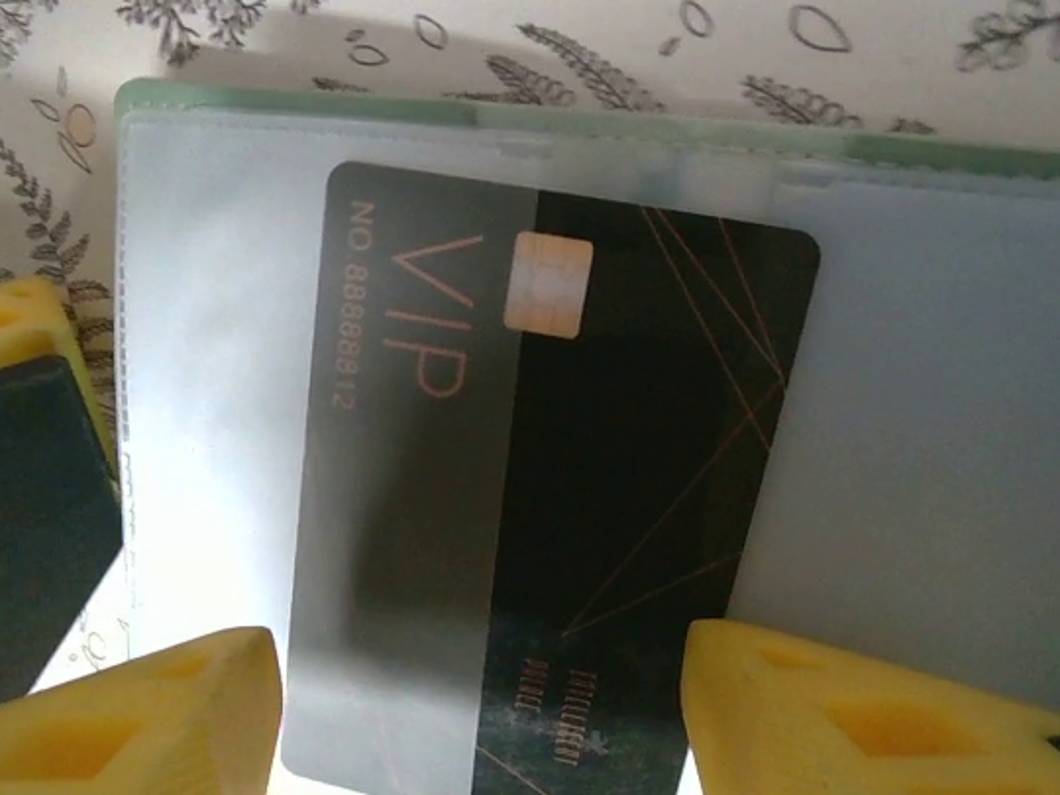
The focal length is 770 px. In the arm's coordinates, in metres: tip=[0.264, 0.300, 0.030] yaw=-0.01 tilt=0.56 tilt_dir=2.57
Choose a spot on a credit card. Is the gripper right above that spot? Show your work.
Credit card: pixel (625, 446)
Going straight down, the gripper lands at: (521, 619)
Gap right in the image ≈ 0.015 m
Gap up in the image ≈ 0.025 m
Image right, in the arm's axes = (cos(yaw), sin(yaw)) = (cos(-0.01), sin(-0.01)) = (1.000, -0.010)
Image up, in the arm's axes = (-sin(yaw), cos(yaw)) = (0.010, 1.000)
Move = gap right · image right + gap up · image up = 0.015 · (1.000, -0.010) + 0.025 · (0.010, 1.000) = (0.015, 0.025) m
New position = tip + move = (0.264, 0.300) + (0.015, 0.025) = (0.279, 0.325) m
Distance to move = √(0.015² + 0.025²) = 0.029 m
Lined up (within 0.02 m)? 0.029 ≥ 0.02, so no
